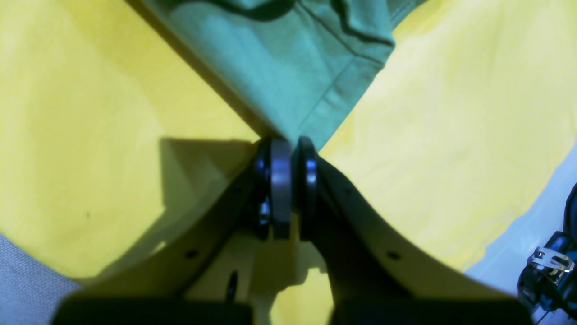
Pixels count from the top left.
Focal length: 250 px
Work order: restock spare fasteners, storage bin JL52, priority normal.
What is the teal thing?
It is a piece of fabric with a stitched seam.
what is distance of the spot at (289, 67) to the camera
11.0 centimetres.
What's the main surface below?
A plain yellow surface
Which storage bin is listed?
Bin JL52
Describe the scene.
A black gripper is pinching a piece of teal fabric over a plain yellow surface. A bluish-grey area shows at the lower corners, and part of a dark mechanical device is visible at the right edge.
